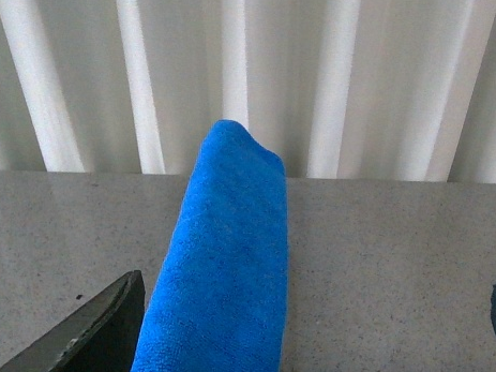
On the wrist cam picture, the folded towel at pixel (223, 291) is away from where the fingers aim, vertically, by 5.9 in down.
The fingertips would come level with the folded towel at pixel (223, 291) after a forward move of 6.5 in.
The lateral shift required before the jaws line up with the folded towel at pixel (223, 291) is 1.9 in left.
